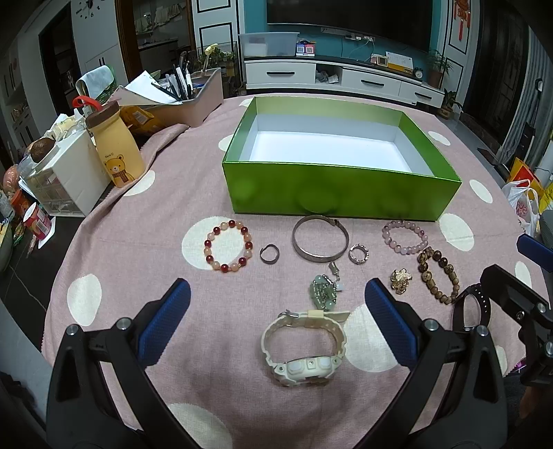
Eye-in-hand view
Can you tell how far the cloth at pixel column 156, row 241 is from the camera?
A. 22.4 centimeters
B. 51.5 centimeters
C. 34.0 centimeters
A.
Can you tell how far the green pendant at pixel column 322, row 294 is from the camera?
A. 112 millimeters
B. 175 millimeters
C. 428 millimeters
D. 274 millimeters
B.
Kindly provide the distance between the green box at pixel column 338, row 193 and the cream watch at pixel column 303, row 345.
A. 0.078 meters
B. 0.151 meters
B.
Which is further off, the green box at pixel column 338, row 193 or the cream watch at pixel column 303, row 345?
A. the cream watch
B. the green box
B.
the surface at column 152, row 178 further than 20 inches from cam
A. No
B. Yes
A.
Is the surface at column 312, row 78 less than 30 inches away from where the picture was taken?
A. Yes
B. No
B.
